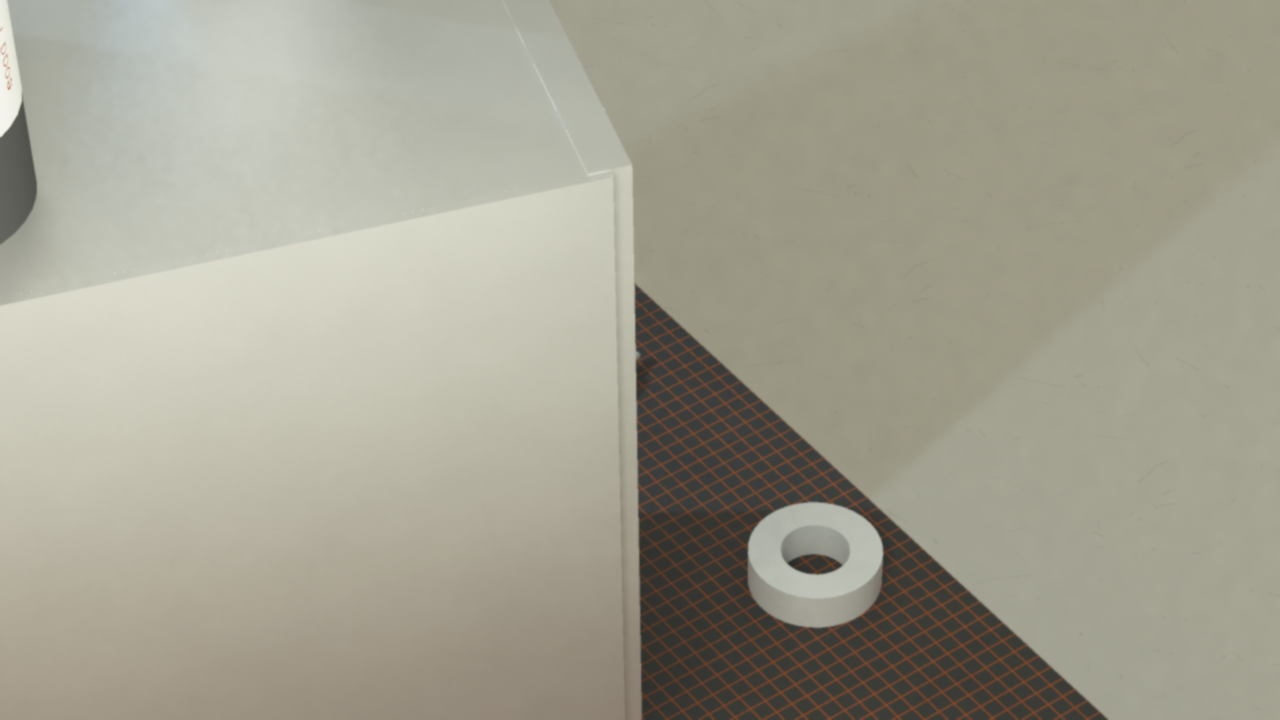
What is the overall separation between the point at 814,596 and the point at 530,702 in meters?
0.274

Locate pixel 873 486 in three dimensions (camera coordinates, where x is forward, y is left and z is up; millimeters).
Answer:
(3003, -202, -110)

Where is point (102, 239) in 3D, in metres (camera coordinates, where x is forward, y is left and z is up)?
(1.145, 0.177, 0.040)

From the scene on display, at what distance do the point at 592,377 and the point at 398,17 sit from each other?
0.146 meters

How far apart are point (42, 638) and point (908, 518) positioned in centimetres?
180.5

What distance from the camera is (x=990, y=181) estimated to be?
3.310 metres

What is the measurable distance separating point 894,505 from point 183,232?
1.882 m

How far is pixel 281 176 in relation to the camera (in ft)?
3.834

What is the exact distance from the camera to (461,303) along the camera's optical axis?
118.2cm

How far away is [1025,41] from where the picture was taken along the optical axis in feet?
11.394

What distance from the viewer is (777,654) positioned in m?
1.569

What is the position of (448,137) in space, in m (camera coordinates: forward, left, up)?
(1.183, 0.065, 0.076)

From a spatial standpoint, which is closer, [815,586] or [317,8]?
[317,8]

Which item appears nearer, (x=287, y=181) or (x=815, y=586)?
(x=287, y=181)

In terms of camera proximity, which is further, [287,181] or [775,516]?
[775,516]

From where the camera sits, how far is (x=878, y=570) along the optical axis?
1.584 metres

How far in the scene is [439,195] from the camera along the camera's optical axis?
3.806 feet

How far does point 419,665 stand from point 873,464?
1.754 m

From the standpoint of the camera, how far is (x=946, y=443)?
3042mm

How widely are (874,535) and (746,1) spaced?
1.981 m

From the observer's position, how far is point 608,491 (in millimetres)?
1264

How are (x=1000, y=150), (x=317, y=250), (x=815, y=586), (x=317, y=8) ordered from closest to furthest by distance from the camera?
(x=317, y=250)
(x=317, y=8)
(x=815, y=586)
(x=1000, y=150)

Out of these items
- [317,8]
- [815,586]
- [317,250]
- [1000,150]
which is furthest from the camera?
[1000,150]
